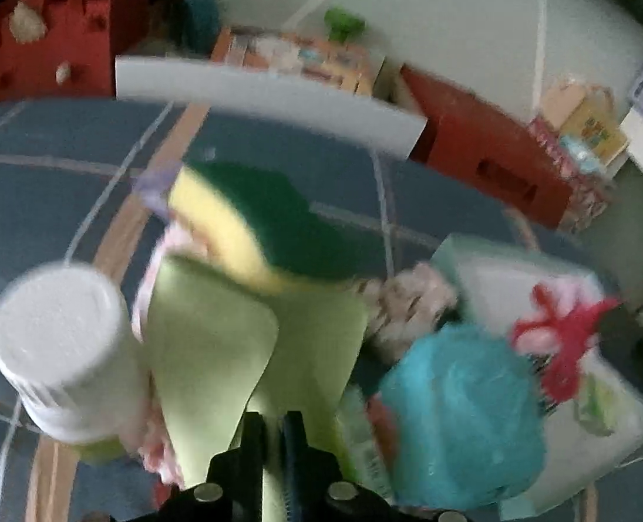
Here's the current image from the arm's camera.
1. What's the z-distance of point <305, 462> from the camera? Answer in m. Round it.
Approximately 0.08 meters.
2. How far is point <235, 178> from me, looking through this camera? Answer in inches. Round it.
Somewhere near 7 inches.
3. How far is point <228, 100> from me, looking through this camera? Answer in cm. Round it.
Approximately 41 centimeters.
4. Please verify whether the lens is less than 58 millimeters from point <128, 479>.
no
